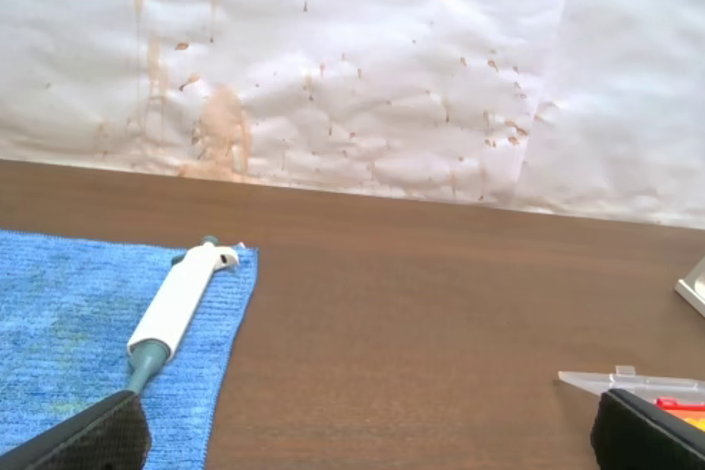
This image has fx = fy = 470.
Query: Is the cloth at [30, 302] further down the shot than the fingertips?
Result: no
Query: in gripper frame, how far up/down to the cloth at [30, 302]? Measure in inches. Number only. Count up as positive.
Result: -4.8
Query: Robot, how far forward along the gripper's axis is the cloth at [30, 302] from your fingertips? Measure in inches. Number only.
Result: 8.4
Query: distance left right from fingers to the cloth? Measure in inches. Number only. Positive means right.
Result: -10.6
